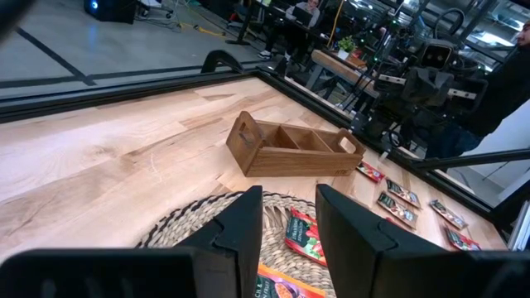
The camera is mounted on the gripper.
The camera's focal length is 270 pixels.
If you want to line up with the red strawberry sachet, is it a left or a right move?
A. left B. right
B

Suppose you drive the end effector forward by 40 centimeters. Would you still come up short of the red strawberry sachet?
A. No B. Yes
A

